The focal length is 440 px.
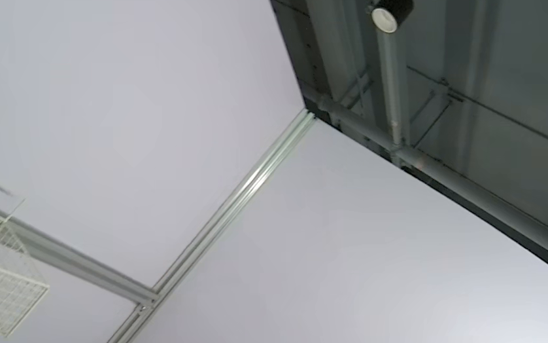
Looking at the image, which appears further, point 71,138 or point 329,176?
point 329,176

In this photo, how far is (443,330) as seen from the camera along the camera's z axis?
82.3cm

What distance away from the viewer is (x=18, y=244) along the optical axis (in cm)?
66.8

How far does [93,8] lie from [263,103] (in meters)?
0.439

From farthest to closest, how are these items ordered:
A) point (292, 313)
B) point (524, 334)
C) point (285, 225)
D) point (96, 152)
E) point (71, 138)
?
1. point (285, 225)
2. point (292, 313)
3. point (524, 334)
4. point (96, 152)
5. point (71, 138)

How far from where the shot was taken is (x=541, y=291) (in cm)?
80.3

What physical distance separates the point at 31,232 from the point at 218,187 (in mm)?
414

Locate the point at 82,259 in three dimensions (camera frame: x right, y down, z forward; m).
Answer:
(-0.347, 0.152, 0.781)

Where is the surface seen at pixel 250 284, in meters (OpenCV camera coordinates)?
(-0.056, 0.245, 0.984)

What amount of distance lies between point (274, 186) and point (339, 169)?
159mm

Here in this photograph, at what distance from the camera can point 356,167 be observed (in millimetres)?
1032

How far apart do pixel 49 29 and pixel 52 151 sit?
162 millimetres

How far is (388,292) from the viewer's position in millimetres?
885

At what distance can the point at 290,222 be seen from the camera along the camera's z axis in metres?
1.020

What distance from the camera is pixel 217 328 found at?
3.151 feet

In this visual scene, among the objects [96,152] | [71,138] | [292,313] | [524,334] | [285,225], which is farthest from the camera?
[285,225]

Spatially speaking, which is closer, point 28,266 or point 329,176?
point 28,266

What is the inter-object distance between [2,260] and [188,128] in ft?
1.235

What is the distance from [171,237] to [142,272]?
0.307ft

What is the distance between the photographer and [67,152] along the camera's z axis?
67.8 cm

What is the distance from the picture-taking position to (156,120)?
78.9cm

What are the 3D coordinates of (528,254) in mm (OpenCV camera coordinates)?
(490, 154, 840)

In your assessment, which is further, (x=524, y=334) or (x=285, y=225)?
(x=285, y=225)
